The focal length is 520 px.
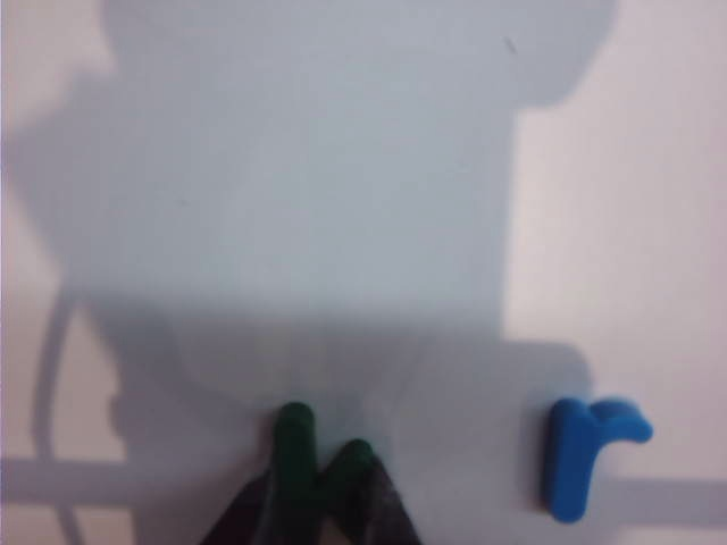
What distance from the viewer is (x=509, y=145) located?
0.273 feet

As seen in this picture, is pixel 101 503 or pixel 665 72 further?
pixel 101 503

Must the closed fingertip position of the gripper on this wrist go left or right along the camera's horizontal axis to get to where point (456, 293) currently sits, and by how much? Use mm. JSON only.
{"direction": "right", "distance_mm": 24}

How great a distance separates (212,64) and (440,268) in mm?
49

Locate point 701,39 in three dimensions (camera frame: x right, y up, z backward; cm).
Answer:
(5.0, 3.5, -7.8)

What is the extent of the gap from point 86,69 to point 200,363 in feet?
0.172

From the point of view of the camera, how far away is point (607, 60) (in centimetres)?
8.0

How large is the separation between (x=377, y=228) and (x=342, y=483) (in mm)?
45

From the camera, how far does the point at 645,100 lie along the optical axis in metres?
0.081

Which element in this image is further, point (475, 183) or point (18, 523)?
point (18, 523)

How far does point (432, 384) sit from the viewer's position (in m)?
0.094

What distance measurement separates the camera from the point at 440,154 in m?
0.084

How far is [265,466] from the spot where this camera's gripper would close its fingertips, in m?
0.012

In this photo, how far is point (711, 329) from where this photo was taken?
9.0cm

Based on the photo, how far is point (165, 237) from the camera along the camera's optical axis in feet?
0.292

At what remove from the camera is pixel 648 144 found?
0.270 feet

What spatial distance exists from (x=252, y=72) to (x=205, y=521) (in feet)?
0.278

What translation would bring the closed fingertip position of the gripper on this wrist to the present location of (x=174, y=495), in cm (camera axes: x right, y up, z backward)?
(-3.0, -0.7, -0.6)

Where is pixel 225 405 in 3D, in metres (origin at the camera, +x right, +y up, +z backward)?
(-0.027, -0.025, -0.097)

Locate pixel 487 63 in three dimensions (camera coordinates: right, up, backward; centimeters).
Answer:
(1.8, 3.2, -8.0)

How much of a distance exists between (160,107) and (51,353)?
5.0 cm

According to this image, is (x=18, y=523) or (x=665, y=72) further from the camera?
(x=18, y=523)

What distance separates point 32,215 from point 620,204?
99mm

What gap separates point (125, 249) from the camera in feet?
0.295
